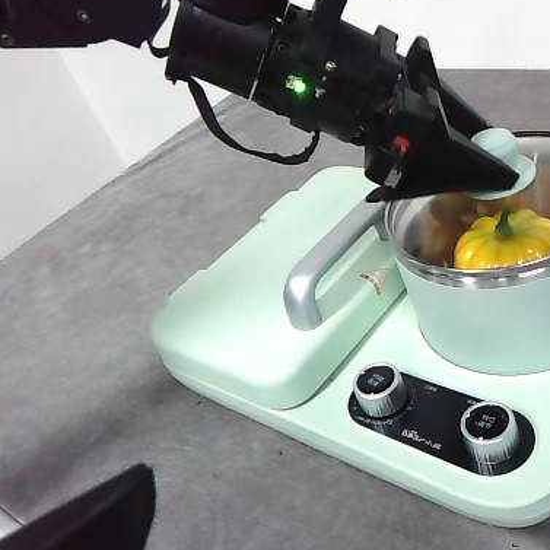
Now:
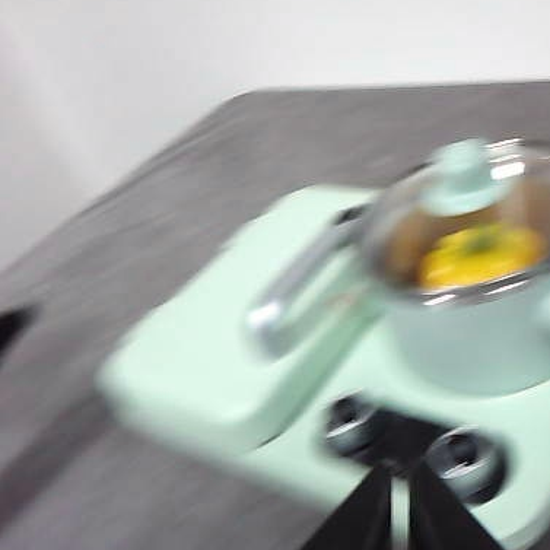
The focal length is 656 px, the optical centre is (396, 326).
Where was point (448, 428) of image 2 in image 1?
[472, 402]
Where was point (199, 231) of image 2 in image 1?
[230, 204]
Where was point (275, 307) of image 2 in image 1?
[310, 277]
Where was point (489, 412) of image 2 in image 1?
[512, 389]
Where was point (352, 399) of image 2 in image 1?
[382, 369]
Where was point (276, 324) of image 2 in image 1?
[311, 295]
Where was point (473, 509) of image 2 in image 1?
[490, 480]
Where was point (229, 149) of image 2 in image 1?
[261, 124]
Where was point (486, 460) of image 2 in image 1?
[507, 434]
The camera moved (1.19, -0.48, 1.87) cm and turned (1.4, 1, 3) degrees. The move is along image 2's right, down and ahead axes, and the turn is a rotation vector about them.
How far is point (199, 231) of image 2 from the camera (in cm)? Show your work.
Match in image 1: (230, 204)
Lens distortion: small
Without the rotation = (230, 204) rotated by (-1.4, -1, -3) degrees = (213, 229)
Disparity in x = 213 - 199 = 14 px
Pixels from centre = 213 - 396 = -183 px
Depth = (focal length * move right - pixels from centre * move ahead) / disparity = (656 * 1.19 - (-183) * 1.87) / 14 = (780.64 - (-342.21)) / 14 = 1122.85 / 14 = 80.2 cm
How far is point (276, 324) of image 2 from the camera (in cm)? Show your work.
Match in image 1: (311, 295)
Lens distortion: small
Without the rotation = (311, 295) rotated by (-1.4, -1, -3) degrees = (298, 316)
Disparity in x = 298 - 276 = 22 px
Pixels from centre = 298 - 396 = -98 px
Depth = (focal length * move right - pixels from centre * move ahead) / disparity = (656 * 1.19 - (-98) * 1.87) / 22 = (780.64 - (-183.26)) / 22 = 963.9 / 22 = 43.8 cm
